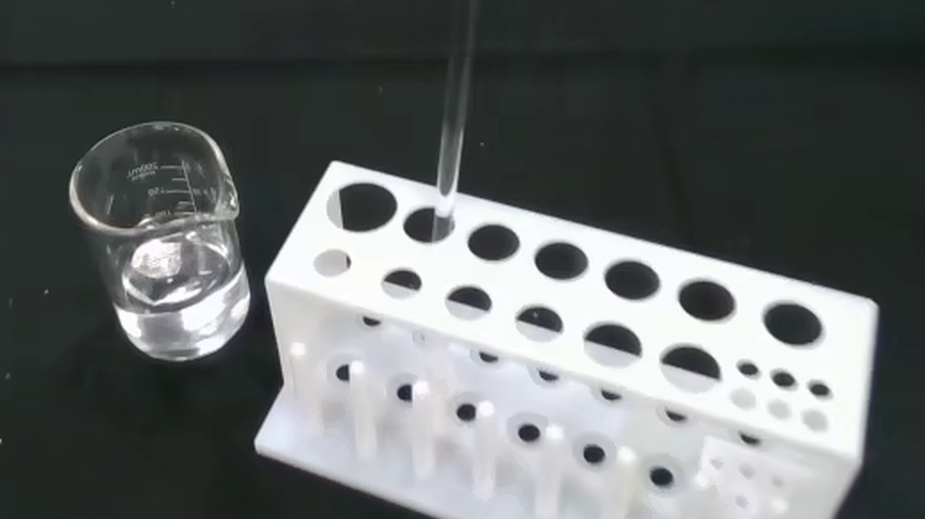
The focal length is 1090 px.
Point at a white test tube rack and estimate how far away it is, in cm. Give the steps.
Location: (683, 436)
Edge pixels: (273, 317), (857, 468)
Size in pixels = √((857 - 273)² + (468 - 317)²) = 603 px
Physical size ≈ 22.7 cm
Distance = focal length × physical size / size in pixels = 1090 × 22.7 / 603 = 41.0 cm
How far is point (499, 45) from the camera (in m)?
0.671
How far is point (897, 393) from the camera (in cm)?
48.9
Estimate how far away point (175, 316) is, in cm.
49.7
